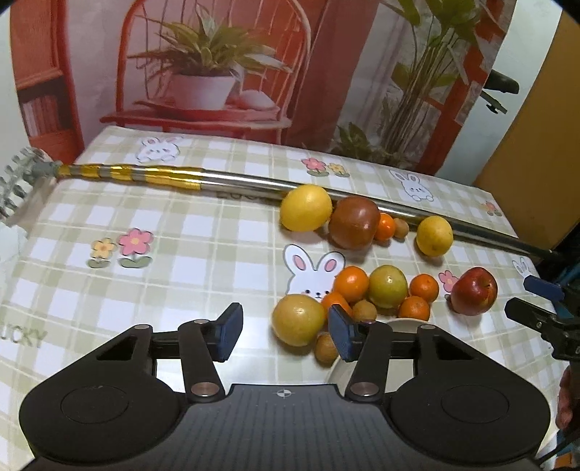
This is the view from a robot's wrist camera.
I'm wondering whether the yellow-green fruit seen at <299, 317> is less wide than 0.03 m. True or false?
Answer:
false
For the yellow-green fruit seen at <299, 317> and the lemon seen at <305, 210>, whose distance to the camera is larger?
Answer:
lemon
The long metal rod seen at <196, 179> — depth, in m?
Answer:
0.319
Does a 0.04 m opening suffice to grasp the lemon seen at <305, 210> across its width? True or false?
Answer:
false
